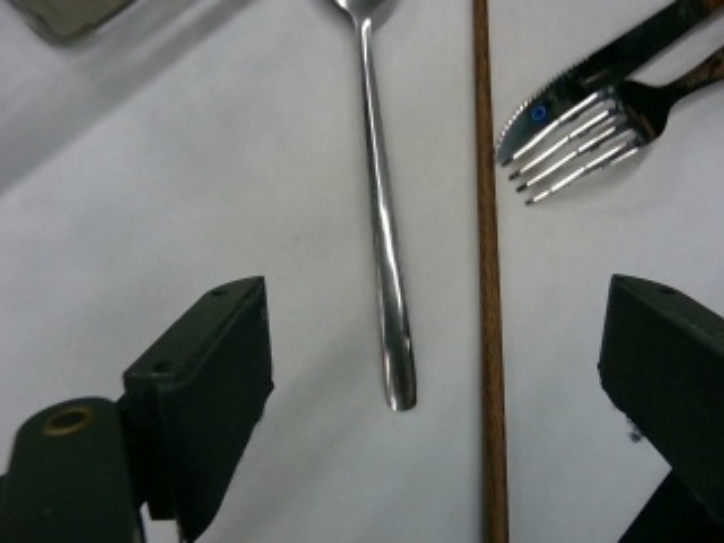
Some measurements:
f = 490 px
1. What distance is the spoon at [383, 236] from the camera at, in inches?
6.3 inches
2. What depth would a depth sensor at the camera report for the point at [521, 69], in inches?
7.0 inches
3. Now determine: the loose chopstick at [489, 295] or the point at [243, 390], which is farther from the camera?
the loose chopstick at [489, 295]
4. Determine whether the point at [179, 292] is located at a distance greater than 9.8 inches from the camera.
no
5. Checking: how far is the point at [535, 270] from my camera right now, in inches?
6.4 inches
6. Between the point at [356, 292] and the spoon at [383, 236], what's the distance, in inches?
0.8 inches
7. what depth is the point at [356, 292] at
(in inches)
6.2 inches
